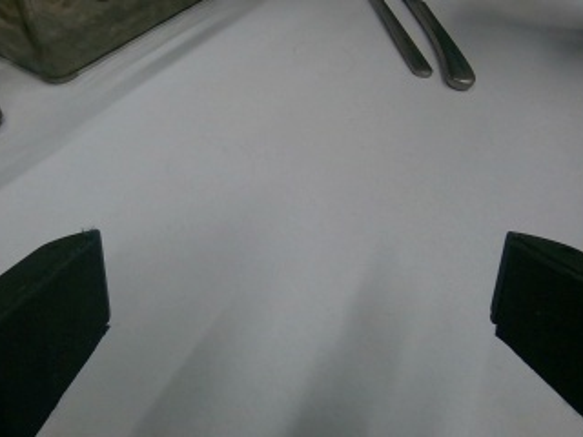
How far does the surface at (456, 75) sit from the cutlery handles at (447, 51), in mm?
About 29mm.
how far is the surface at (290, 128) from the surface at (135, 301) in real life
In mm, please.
About 117mm.
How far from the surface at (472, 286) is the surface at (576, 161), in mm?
About 120mm.
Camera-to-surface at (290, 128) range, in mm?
About 206mm.
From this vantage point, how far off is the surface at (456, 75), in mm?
About 252mm.
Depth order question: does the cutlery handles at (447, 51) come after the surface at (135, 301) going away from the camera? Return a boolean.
True
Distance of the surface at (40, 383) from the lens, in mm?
About 62mm.
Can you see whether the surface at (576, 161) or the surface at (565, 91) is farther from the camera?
The surface at (565, 91).
